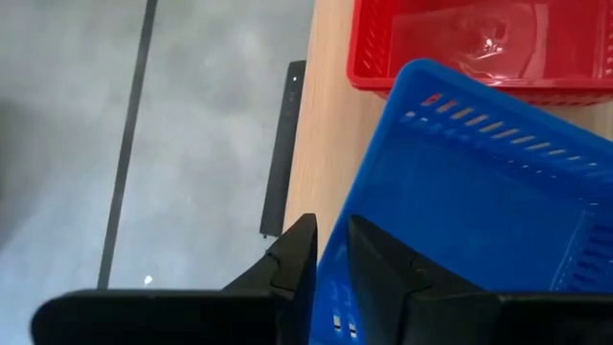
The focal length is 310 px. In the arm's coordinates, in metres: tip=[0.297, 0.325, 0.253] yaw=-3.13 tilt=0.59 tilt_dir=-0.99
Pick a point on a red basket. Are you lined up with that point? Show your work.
Red basket: pixel (531, 46)
Spot straight below the gripper: (380, 224)
Gap right in the picture ≈ 0.101 m
Gap up in the picture ≈ 0.115 m
Picture right, in the arm's axes = (cos(yaw), sin(yaw)) = (cos(-3.13), sin(-3.13)) = (-1.000, -0.012)
Picture up, in the arm's axes = (-sin(yaw), cos(yaw)) = (0.012, -1.000)
Move = gap right × picture right + gap up × picture up = 0.101 × (-1.000, -0.012) + 0.115 × (0.012, -1.000) = (-0.100, -0.116) m
New position = tip + move = (0.297, 0.325) + (-0.100, -0.116) = (0.197, 0.209) m
Length of the move = √((-0.100)² + (-0.116)²) = 0.153 m
Lined up (within 0.02 m)? 0.153 ≥ 0.02, so no
